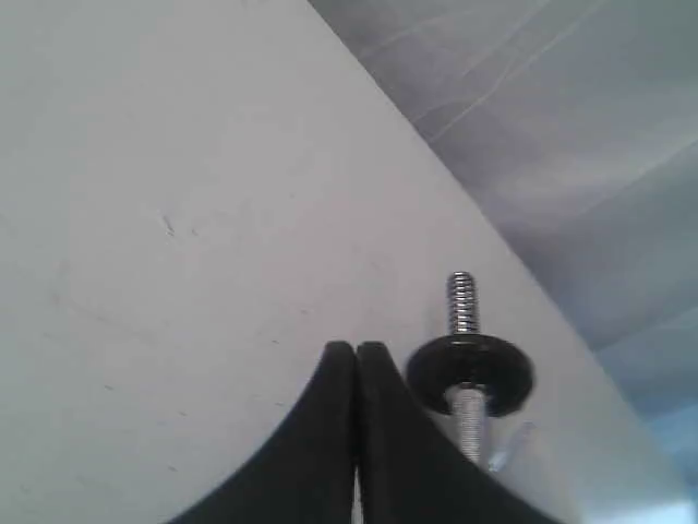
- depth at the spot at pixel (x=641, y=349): 82.3 cm
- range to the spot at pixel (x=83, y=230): 24.4 cm
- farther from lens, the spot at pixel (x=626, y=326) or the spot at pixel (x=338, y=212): the spot at pixel (x=626, y=326)
